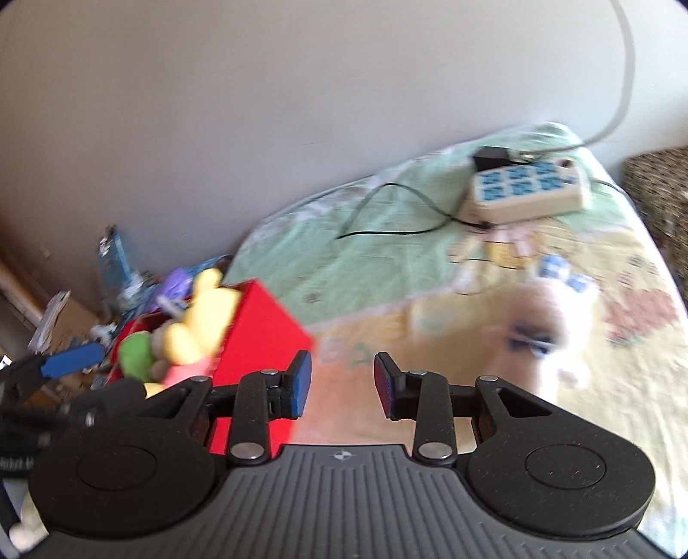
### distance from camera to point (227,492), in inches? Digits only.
1.7

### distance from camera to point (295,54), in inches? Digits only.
19.3

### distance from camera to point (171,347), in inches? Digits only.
10.5

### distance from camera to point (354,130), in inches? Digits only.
23.3

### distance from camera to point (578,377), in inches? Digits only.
8.4

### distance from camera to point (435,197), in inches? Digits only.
19.5

